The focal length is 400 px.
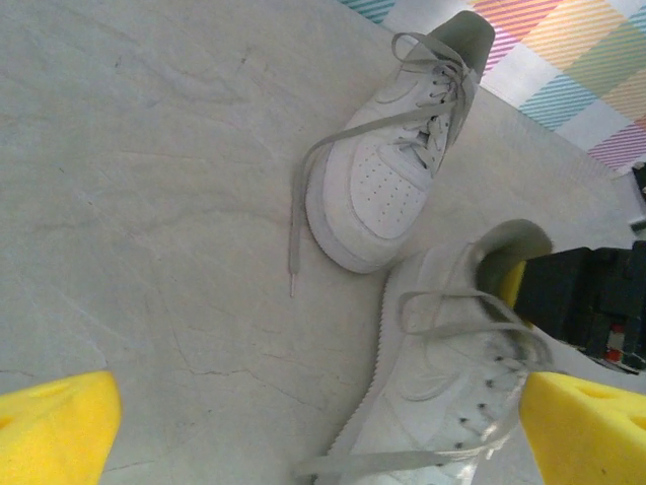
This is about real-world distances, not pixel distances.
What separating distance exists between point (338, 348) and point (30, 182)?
0.230m

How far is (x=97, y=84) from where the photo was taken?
29.0 cm

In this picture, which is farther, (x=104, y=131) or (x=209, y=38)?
(x=209, y=38)

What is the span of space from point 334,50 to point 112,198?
312 mm

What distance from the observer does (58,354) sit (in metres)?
0.211

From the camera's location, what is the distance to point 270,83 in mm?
380

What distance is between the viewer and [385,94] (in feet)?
1.192

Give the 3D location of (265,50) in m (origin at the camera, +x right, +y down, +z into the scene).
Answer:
(-0.058, -0.192, 0.397)

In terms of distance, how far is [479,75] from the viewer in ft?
1.227

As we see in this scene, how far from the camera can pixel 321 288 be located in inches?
12.27

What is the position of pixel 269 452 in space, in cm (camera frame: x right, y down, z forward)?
(-3.3, 12.9, 24.3)

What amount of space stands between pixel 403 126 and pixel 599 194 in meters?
0.503

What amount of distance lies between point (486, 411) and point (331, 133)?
0.277 meters

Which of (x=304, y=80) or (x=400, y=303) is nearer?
(x=400, y=303)

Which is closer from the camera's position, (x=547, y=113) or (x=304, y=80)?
(x=304, y=80)

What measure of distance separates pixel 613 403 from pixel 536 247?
0.233m

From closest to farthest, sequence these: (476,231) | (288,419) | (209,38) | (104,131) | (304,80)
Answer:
(288,419)
(104,131)
(209,38)
(304,80)
(476,231)

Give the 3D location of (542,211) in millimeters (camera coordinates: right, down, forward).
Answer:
(294, -41, 534)

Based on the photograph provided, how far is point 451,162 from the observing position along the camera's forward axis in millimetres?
476

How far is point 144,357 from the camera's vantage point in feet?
0.757

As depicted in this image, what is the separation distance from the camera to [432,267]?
294mm

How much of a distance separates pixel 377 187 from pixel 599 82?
1.631ft

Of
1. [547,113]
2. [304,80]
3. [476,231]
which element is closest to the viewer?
[304,80]
